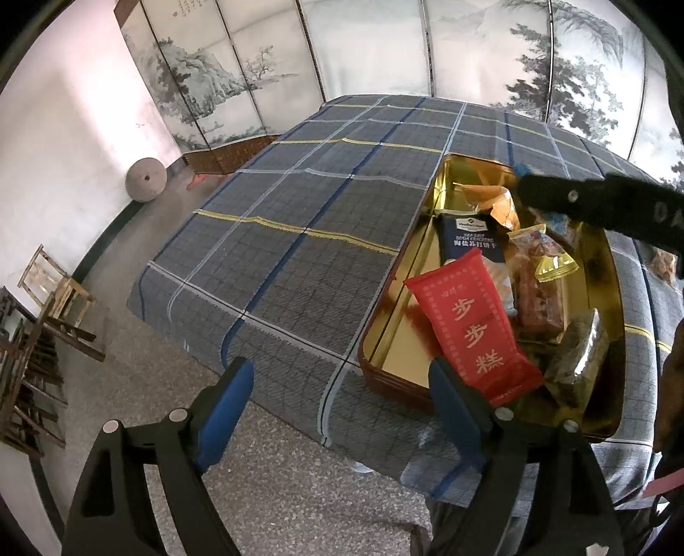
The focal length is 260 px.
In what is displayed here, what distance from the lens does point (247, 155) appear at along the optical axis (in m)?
1.506

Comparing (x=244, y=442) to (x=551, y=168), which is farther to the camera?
(x=244, y=442)

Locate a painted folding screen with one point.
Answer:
[364,56]

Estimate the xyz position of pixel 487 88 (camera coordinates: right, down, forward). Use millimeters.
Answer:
(573, -792, 681)

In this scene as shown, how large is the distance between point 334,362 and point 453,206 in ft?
0.621

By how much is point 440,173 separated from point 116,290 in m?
2.026

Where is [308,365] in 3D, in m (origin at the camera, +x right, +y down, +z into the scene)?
(-0.023, 0.055, 0.186)

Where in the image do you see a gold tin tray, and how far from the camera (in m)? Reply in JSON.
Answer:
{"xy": [396, 385], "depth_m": 0.129}

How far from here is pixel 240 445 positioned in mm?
708

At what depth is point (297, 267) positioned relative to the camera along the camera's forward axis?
243mm

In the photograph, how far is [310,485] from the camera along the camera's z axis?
612mm

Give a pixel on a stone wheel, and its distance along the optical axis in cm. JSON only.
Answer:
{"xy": [145, 180], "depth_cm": 190.0}

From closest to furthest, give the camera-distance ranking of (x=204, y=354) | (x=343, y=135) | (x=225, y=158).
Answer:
1. (x=204, y=354)
2. (x=343, y=135)
3. (x=225, y=158)

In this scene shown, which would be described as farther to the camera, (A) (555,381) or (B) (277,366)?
(B) (277,366)

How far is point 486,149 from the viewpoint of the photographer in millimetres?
320

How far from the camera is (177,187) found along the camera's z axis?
2028mm

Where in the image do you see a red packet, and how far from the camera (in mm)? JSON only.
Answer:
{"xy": [470, 329], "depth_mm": 151}

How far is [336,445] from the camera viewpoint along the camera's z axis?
0.174 m

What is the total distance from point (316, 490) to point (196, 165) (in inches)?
88.75

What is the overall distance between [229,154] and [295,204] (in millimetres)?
1641

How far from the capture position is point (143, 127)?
1710 mm

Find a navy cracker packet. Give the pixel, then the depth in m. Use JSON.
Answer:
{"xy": [468, 235], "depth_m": 0.204}
